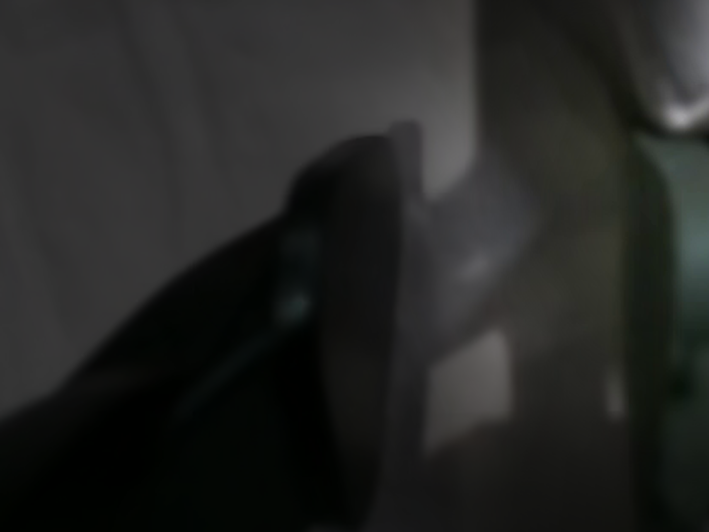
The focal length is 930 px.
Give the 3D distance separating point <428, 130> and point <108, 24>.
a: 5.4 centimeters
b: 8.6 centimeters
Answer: a
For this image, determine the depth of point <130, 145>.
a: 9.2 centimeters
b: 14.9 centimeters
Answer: b
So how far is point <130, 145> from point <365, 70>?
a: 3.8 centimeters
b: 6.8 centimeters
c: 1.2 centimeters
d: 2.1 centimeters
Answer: a
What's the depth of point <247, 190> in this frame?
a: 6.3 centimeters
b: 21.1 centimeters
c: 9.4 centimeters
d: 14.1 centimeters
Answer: d
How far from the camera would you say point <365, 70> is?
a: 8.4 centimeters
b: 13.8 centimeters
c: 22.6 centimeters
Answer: b
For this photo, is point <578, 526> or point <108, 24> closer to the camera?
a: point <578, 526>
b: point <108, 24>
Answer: a
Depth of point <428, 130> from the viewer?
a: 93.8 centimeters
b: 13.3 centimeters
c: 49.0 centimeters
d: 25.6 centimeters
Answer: b
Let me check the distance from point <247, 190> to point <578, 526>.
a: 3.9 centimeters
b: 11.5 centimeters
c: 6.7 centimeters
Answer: c
